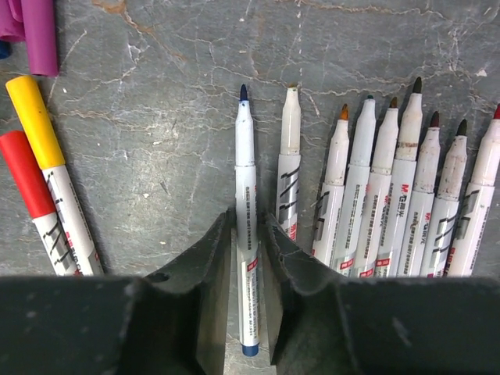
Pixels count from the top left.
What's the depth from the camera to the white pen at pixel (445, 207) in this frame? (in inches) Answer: 5.4
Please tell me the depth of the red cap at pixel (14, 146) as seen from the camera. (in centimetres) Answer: 14.0
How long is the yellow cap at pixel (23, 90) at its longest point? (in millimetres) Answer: 41
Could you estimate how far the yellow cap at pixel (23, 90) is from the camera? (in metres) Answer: 0.135
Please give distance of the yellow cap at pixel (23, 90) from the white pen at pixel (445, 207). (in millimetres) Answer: 197
